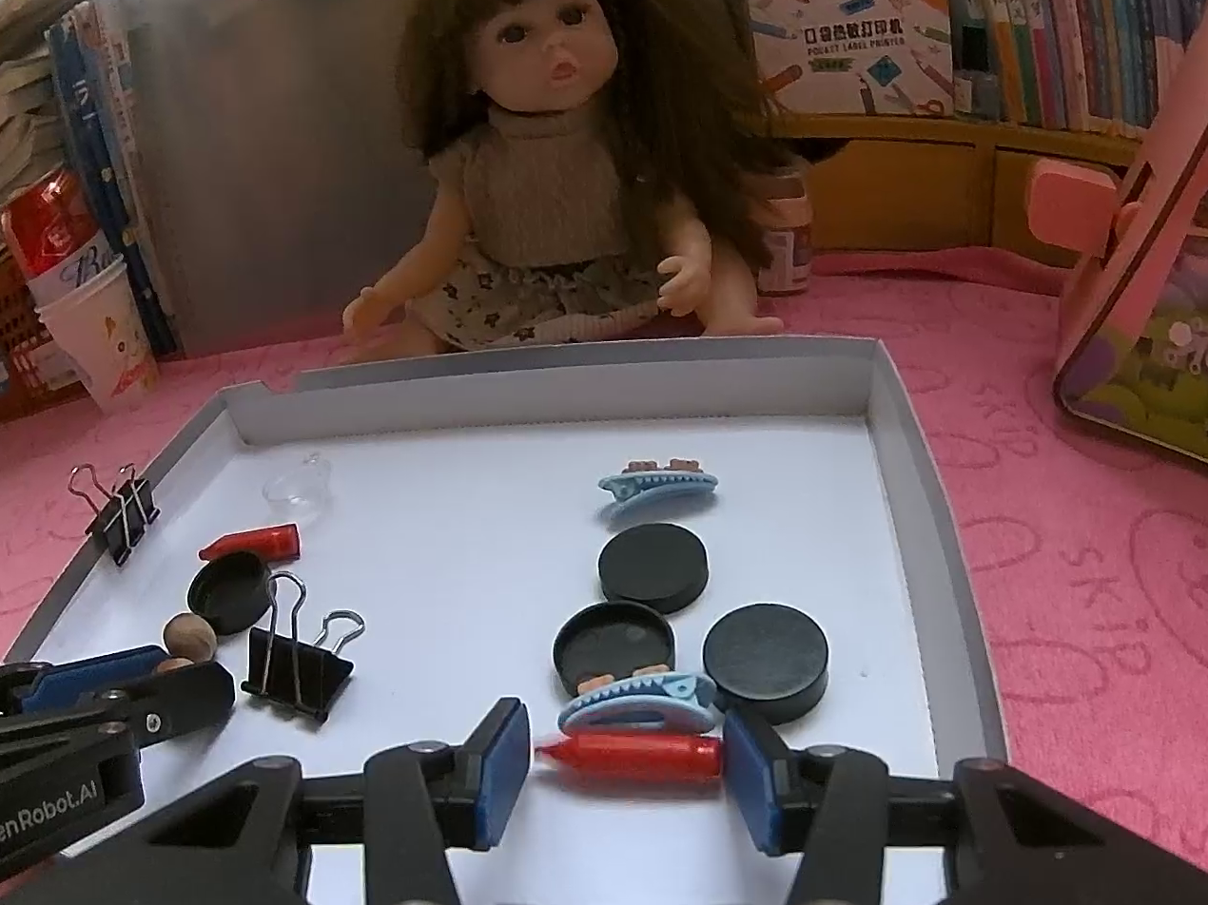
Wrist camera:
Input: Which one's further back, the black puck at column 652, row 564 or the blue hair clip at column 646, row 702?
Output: black puck
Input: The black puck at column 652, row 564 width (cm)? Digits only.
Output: 3.5
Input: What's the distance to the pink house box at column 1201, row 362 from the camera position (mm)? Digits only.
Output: 200
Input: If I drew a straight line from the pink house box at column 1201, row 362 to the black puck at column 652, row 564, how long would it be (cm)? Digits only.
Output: 22.8
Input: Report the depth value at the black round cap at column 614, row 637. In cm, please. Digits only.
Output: 19.8
